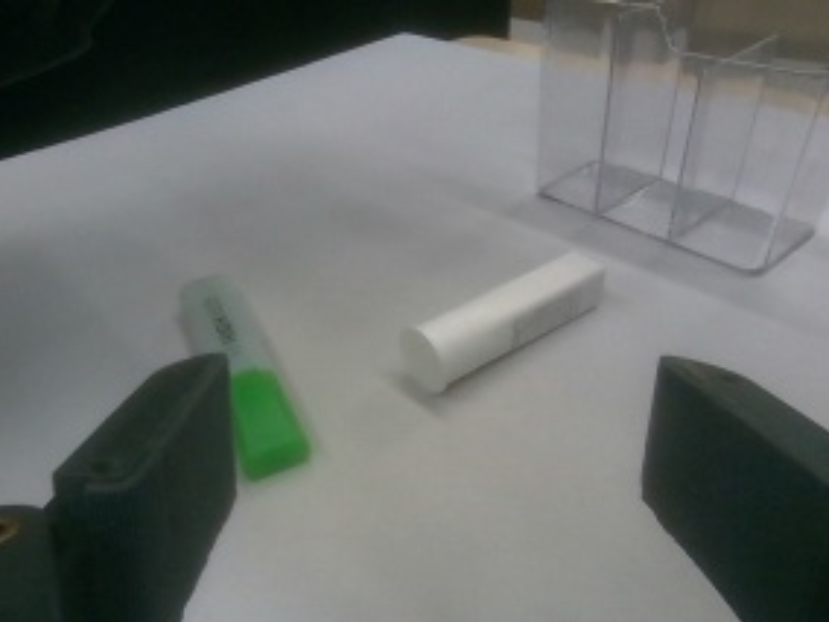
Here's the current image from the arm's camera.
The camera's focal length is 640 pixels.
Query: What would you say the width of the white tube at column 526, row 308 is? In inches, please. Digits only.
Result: 0.9
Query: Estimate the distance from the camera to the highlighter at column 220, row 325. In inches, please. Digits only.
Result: 10.4
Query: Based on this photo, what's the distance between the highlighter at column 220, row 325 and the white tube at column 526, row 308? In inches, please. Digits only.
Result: 4.9
